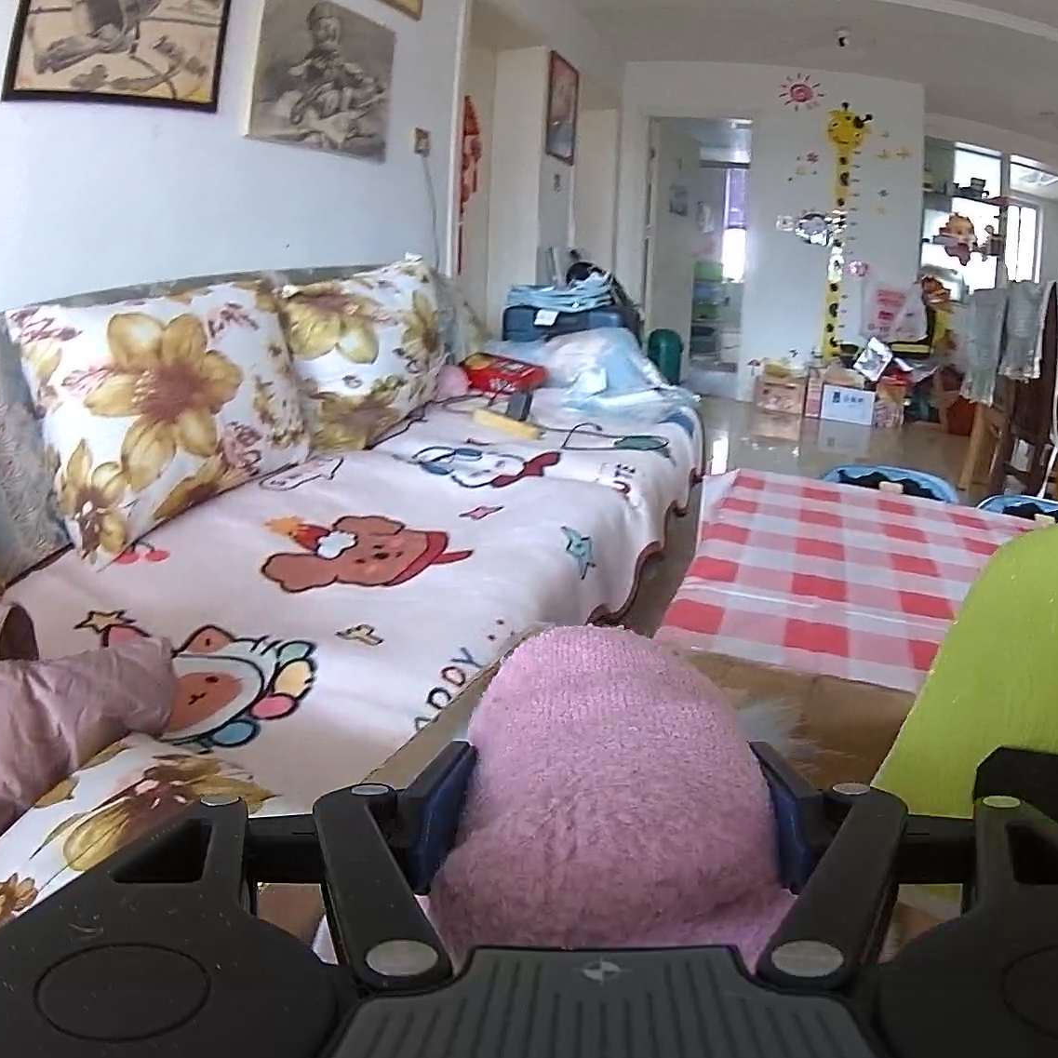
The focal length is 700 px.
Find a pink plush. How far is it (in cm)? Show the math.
Position in the image: (610, 744)
Edge pixels: (468, 793), (769, 796)
Apparent size = sqrt((769 - 468)^2 + (796 - 793)^2) = 301 px
Real size ≈ 5.4 cm
Distance = focal length * real size / apparent size = 700 * 5.4 / 301 = 12.6 cm
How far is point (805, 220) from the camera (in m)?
3.68
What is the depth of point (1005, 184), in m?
3.71
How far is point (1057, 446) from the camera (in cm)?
183.5
